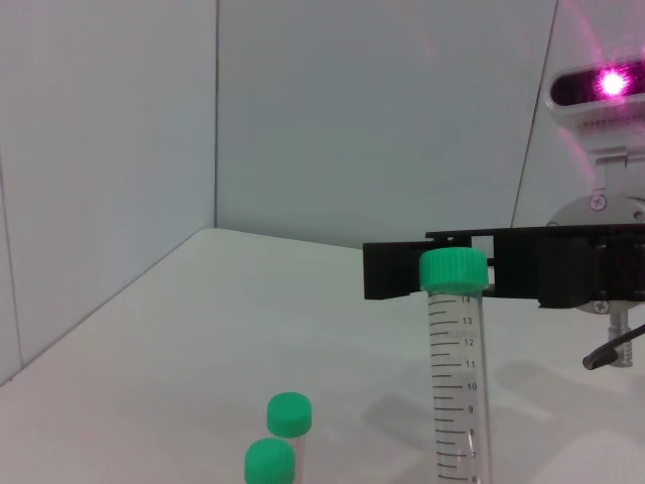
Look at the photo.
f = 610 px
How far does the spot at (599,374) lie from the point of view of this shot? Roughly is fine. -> 547 mm.
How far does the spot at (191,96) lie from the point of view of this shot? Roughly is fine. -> 673 mm.
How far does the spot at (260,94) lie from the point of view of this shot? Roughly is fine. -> 727 mm.
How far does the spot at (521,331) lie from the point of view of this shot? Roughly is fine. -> 608 mm.
